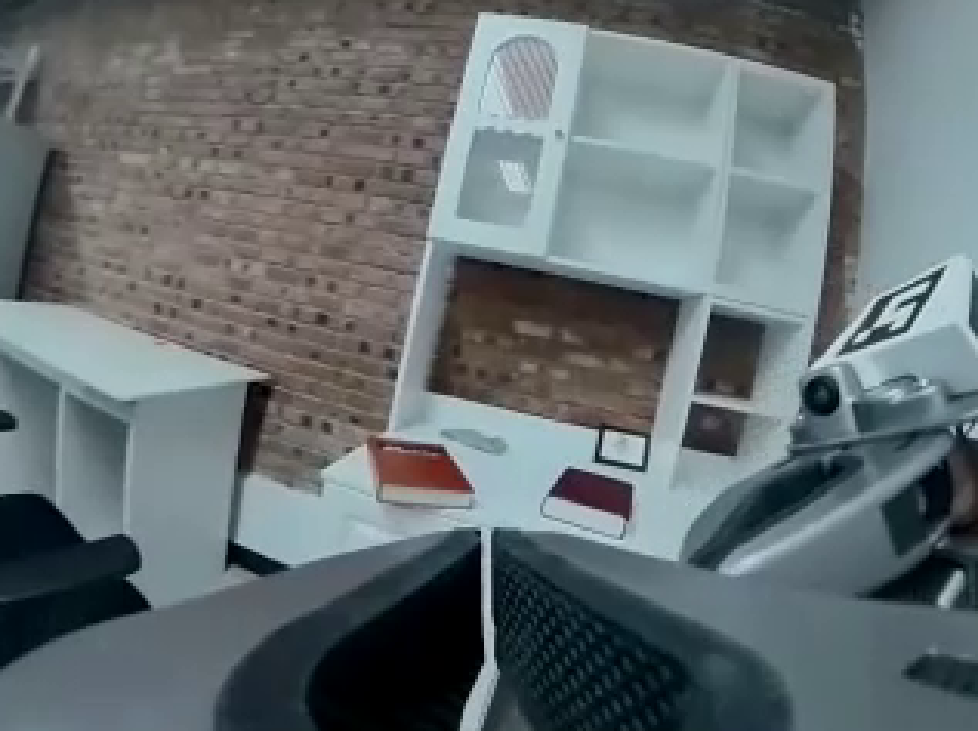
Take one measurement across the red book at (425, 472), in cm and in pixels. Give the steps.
Actual span ≈ 17.1 cm
Endpoints: (375, 469), (465, 475)
Span in pixels = √((465 - 375)² + (475 - 469)²) = 90 px
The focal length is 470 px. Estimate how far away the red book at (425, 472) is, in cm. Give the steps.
Distance from the camera = focal length · actual span / span in pixels = 470 · 17.1 / 90 = 89.3 cm
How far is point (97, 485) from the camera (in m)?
1.074
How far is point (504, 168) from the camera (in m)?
1.178
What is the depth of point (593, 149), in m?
1.183
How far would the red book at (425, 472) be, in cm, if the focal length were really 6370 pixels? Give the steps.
Distance from the camera = focal length · actual span / span in pixels = 6370 · 17.1 / 90 = 1210.3 cm
